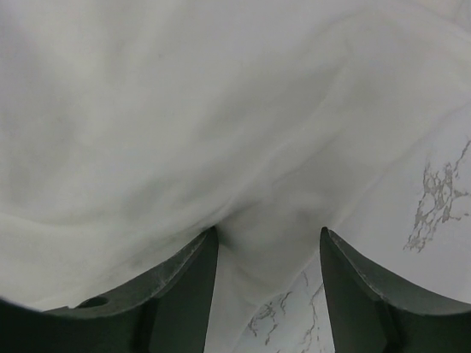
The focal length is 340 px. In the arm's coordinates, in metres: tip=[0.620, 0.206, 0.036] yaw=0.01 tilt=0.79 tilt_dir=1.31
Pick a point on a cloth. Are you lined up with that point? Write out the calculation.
Cloth: pixel (172, 112)
Where the gripper would land if lowered straight down: (260, 230)
Gap right in the image ≈ -0.038 m
Gap up in the image ≈ 0.055 m
Image right, in the arm's axes = (cos(yaw), sin(yaw)) = (cos(0.01), sin(0.01)) = (1.000, 0.010)
Image up, in the arm's axes = (-sin(yaw), cos(yaw)) = (-0.010, 1.000)
Move = gap right * image right + gap up * image up = -0.038 * (1.000, 0.010) + 0.055 * (-0.010, 1.000) = (-0.039, 0.055) m
New position = tip + move = (0.620, 0.206) + (-0.039, 0.055) = (0.581, 0.261) m
Length of the move = sqrt((-0.039)^2 + 0.055^2) = 0.067 m
Lined up (within 0.02 m)? 0.067 >= 0.02, so no
